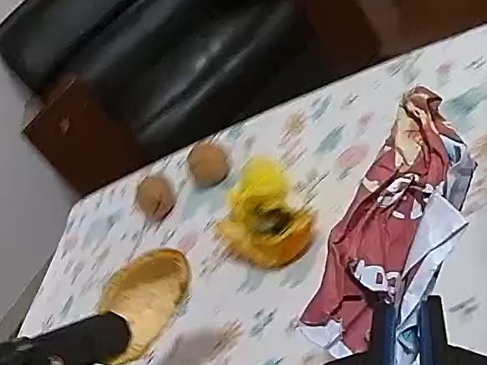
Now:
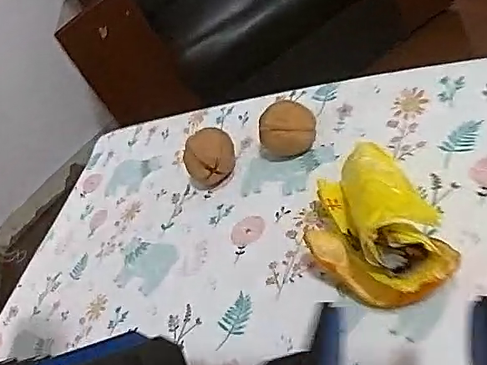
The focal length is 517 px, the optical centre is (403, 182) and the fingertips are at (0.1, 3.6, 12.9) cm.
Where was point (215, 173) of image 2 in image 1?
[159, 208]
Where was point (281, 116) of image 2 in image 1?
[201, 154]
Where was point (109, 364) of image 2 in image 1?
[67, 336]
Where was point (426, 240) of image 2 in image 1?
[283, 205]
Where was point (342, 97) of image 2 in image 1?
[247, 132]
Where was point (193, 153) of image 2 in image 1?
[141, 197]
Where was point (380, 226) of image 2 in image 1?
[248, 200]
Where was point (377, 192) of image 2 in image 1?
[249, 180]
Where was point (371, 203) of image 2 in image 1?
[245, 188]
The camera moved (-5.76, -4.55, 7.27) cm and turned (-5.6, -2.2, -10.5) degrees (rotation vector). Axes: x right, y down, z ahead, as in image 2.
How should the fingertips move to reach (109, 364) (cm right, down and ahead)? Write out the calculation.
In image 1: (67, 336)
Lens distortion: too large to triangulate
Depth by eye: about 14.0 cm
Right of the camera: about -9.6 cm
Down from the camera: about 5.9 cm
Offset = (right, down, depth) - fingertips = (-9.6, 5.9, 14.0) - (0.1, 3.6, 12.9) = (-9.7, 2.3, 1.1) cm
Between the fingers? no
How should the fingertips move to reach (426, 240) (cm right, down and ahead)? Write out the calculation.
In image 1: (283, 205)
Lens distortion: small
With the camera's turn undone = (283, 205) rotated by (5.6, 2.2, 10.5) degrees = (306, 134)
Disparity in x = 306 - 426 = -120 px
Pixels from centre = 306 - 403 = -97 px
Depth = (focal length * move right - pixels from centre * move ahead) / disparity = (517 * (-5.76) - (-97) * 7.27) / (-120) = (-2977.92 - (-705.19)) / (-120) = -2272.73 / (-120) = 18.9 cm
Right of the camera = (x - centre x) * depth / focal length = (426 - 403) * 18.9 / 517 = 0.8 cm
Down from the camera = (y - centre y) * depth / focal length = (240 - 182) * 18.9 / 517 = 2.1 cm
Offset = (right, down, depth) - fingertips = (0.8, 2.1, 18.9) - (0.1, 3.6, 12.9) = (0.7, -1.5, 6.0) cm
Between the fingers? no
